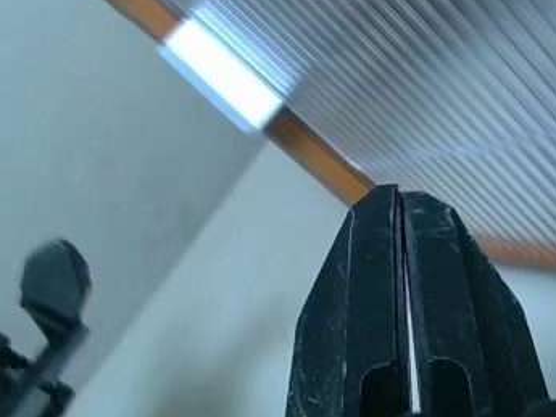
Could you work out the distance between the surface at [390, 416] and the surface at [365, 60]? Measure in centimeters. They're about 17.9 centimetres apart.
Measure how far the surface at [365, 137] and the surface at [426, 137] are from each other. Measure in centimeters. 4.1 centimetres
camera to the surface at [365, 60] distance pls
Measure in centimeters. Depth: 22.9 centimetres.
Is the surface at [368, 393] or the surface at [426, 137] the nearer one? The surface at [368, 393], I think.
Which has the lower depth value, the surface at [390, 416] or the surface at [500, 57]? That would be the surface at [390, 416].
Now find how far the surface at [368, 393] is from the surface at [245, 412]. Measure in centimeters. That's roughly 33.2 centimetres.
Could you figure out which of the surface at [245, 412] and the surface at [365, 137] is farther away? The surface at [245, 412] is the farther one.
